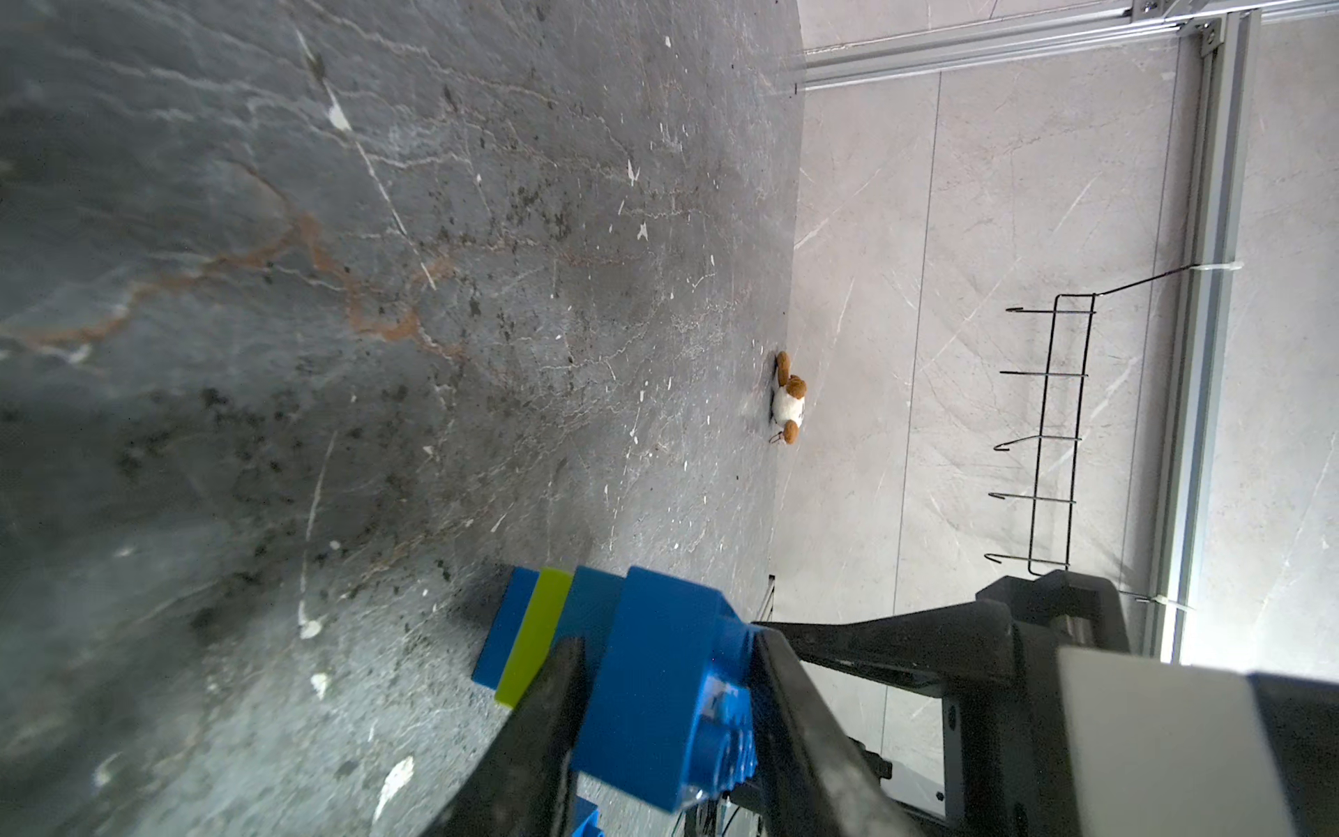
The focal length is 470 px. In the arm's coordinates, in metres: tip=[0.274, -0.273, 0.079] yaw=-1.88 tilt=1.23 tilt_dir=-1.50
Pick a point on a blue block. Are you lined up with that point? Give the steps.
Blue block: pixel (509, 617)
Spot straight below the gripper: (667, 665)
Offset right in the image ≈ 0.024 m (as if seen from straight overhead; perspective puts the point's pixel left of the landing spot)
Offset up in the image ≈ -0.015 m (as if seen from straight overhead; perspective puts the point's pixel above the landing spot)
Image right, in the arm's axes = (cos(yaw), sin(yaw)) = (cos(-1.88), sin(-1.88)) = (-0.304, -0.953)
Image up, in the arm's axes = (-sin(yaw), cos(yaw)) = (0.953, -0.304)
Move = offset right × image right + offset up × image up = 0.024 × (-0.304, -0.953) + (-0.015) × (0.953, -0.304) = (-0.022, -0.018) m
Target = tip + move = (0.274, -0.273) + (-0.022, -0.018) = (0.252, -0.291) m
Distance to move = √((-0.022)² + (-0.018)²) = 0.028 m
Lined up (within 0.02 m)? 0.028 ≥ 0.02, so no
